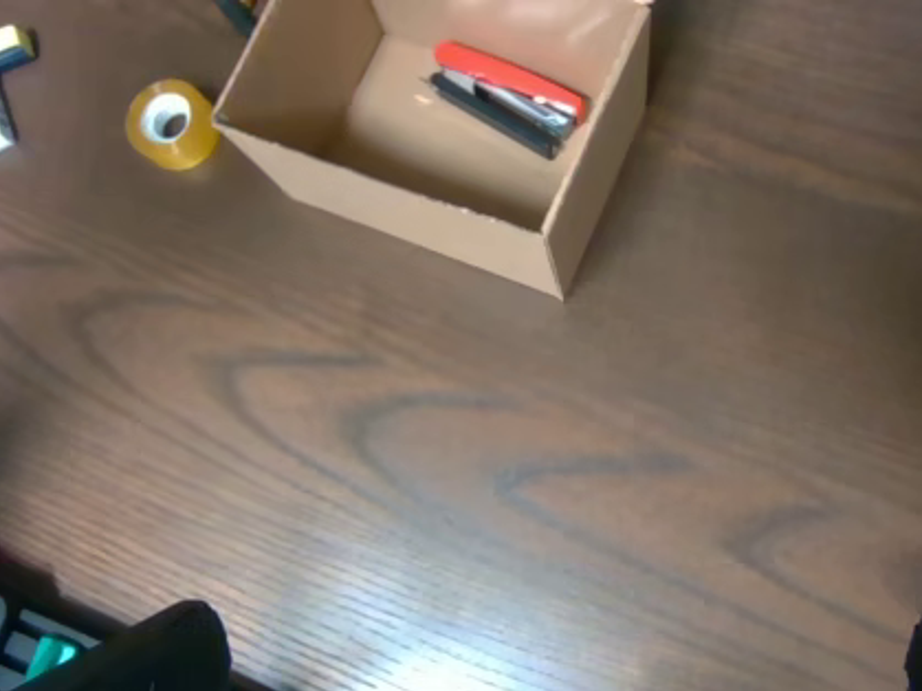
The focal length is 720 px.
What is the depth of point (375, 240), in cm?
45.3
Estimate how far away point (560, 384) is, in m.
0.427
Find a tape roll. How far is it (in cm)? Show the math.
Pixel: (174, 135)
Endpoints: (139, 93), (203, 157)
Size in the image = √((203 − 139)² + (157 − 93)²) = 91 px
Real size ≈ 5.9 cm
Depth = focal length × real size / size in the image = 720 × 5.9 / 91 = 46.7 cm
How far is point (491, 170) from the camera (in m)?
0.454
